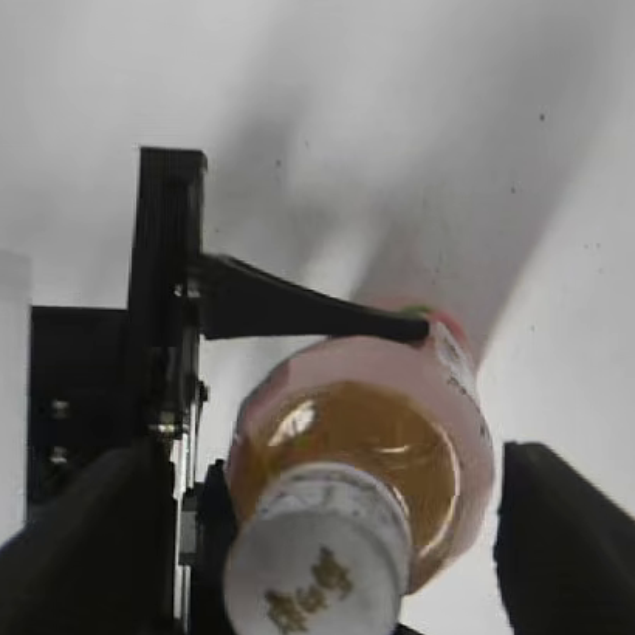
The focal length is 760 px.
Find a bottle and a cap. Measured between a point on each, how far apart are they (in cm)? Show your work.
Bottle: pixel (394, 491), depth ~ 13.8 cm
Cap: pixel (318, 566), depth ~ 12.0 cm
Gap across the image ~ 1.6 cm
Depth gap = 13.8 - 12.0 = 1.8 cm
Straight-line distance = sqrt(gap across the image**2 + depth gap**2) = sqrt(1.6**2 + 1.8**2) = 2.4 cm
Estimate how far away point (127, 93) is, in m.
0.339
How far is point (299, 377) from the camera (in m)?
0.174
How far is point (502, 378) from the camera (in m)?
0.329
